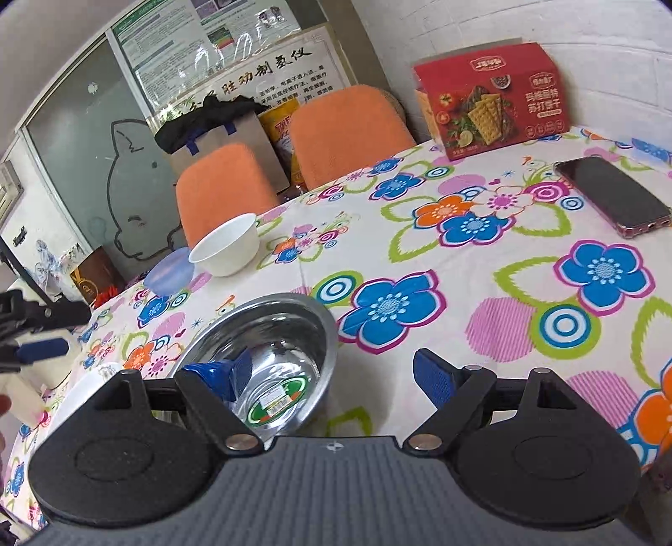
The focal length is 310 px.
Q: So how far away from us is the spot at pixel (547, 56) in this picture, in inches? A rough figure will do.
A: 12 in
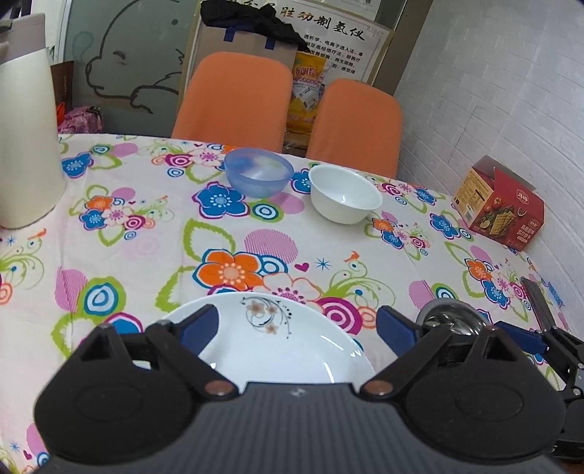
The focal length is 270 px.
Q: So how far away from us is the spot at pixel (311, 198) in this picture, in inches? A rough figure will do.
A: 15 in
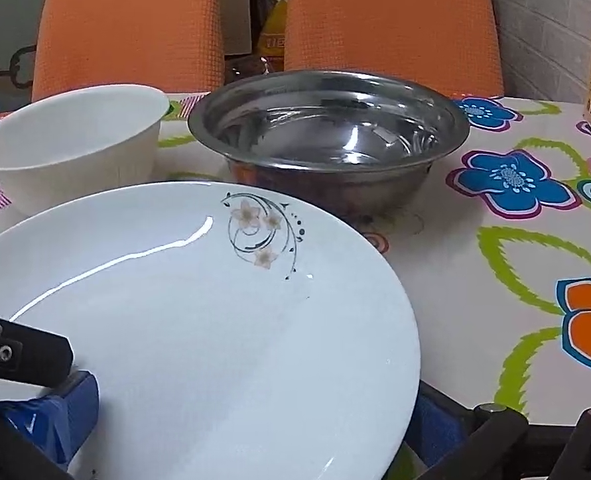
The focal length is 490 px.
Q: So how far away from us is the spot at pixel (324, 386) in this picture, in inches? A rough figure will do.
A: 6 in
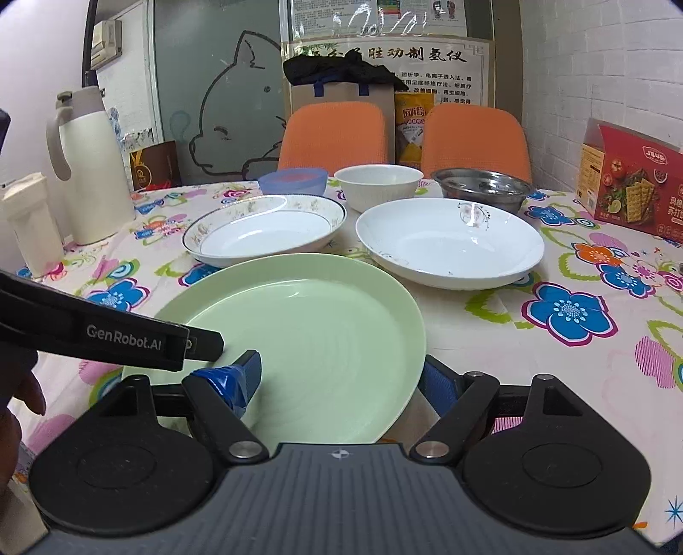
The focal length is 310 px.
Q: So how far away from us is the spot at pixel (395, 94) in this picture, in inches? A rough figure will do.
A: 46 in
